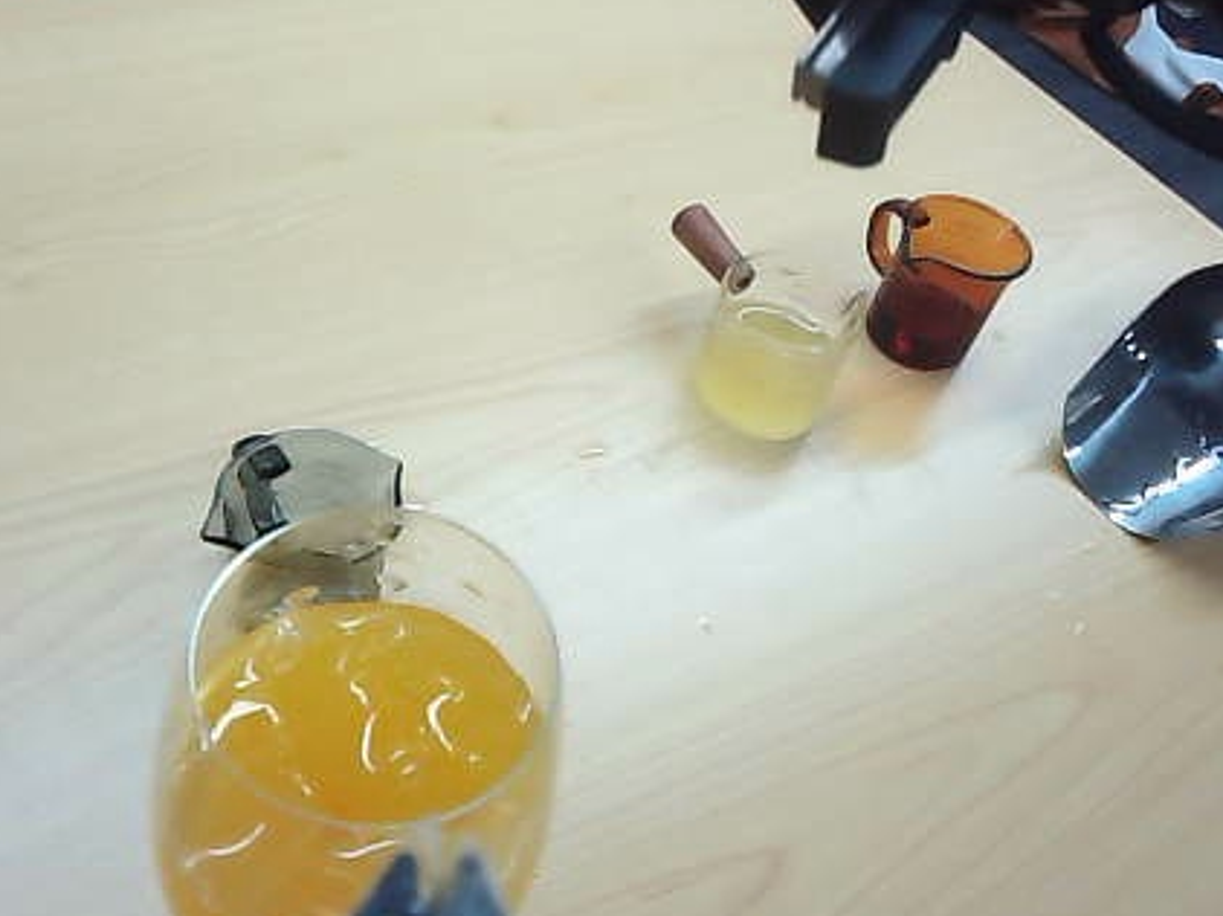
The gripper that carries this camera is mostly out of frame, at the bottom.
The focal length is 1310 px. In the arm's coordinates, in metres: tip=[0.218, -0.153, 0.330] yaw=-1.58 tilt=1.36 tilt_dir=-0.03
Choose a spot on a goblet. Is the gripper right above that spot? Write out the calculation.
Goblet: at (224, 607)
Spot straight below the gripper: below the picture
Error right in the picture ~ -0.045 m
Error up in the picture ~ 0.120 m
Picture right, in the arm's axes = (cos(yaw), sin(yaw)) = (cos(-1.58), sin(-1.58)) = (-0.009, -1.000)
Picture up, in the arm's axes = (-sin(yaw), cos(yaw)) = (1.000, -0.009)
Move = error right * picture right + error up * picture up = -0.045 * (-0.009, -1.000) + 0.120 * (1.000, -0.009) = (0.120, 0.044) m
Target = tip + move = (0.218, -0.153) + (0.120, 0.044) = (0.338, -0.109) m
Length of the move = sqrt(0.120**2 + 0.044**2) = 0.128 m
Lined up (within 0.02 m)? 0.128 >= 0.02, so no
